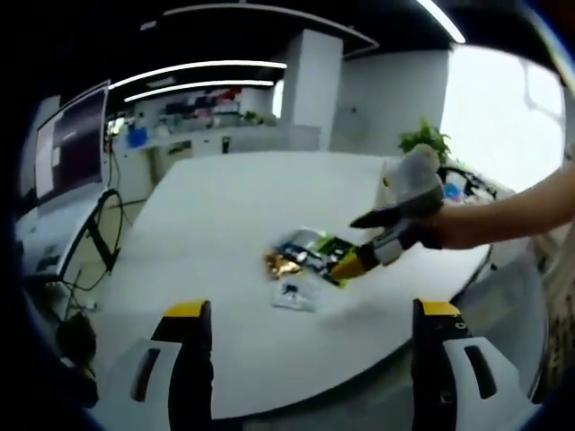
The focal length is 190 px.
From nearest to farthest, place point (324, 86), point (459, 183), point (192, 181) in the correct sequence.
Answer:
point (192, 181) < point (459, 183) < point (324, 86)

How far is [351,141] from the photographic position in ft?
10.420

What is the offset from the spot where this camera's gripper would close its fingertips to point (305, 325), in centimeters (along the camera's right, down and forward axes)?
(0.1, 8.9, 10.3)

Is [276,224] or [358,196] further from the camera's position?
[358,196]

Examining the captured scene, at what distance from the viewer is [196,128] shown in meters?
2.757

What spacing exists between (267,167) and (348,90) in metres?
3.152

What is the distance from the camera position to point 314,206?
20.78 inches

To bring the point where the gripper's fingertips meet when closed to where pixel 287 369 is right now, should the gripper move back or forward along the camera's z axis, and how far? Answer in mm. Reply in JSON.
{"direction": "forward", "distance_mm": 46}

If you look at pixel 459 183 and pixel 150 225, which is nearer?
pixel 150 225

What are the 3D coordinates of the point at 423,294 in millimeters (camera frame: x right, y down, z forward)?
(211, 133, 278)

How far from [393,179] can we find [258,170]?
66.7cm

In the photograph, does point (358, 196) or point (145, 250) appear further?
point (358, 196)

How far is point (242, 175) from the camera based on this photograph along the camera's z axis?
70.6cm

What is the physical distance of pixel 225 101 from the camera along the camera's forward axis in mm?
4002

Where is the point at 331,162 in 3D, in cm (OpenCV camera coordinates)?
(14.5, -32.5, 102.9)

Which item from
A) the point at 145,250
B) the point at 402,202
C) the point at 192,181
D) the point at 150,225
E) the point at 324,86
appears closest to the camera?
the point at 402,202

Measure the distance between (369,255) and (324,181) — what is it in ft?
1.784

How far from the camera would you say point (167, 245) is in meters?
0.318

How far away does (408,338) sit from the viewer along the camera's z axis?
20.7 cm

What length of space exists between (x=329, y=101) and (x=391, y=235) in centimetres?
297.6

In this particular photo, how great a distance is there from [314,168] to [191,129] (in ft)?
10.274

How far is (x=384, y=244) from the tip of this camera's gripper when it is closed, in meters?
0.131

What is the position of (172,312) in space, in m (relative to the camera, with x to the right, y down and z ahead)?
(-0.069, 0.047, 0.073)

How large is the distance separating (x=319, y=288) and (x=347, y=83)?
3786 mm

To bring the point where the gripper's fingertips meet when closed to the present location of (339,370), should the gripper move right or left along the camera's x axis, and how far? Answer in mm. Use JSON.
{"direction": "right", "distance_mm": 42}

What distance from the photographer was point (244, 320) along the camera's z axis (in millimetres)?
222

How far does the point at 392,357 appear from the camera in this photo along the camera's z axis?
0.602ft
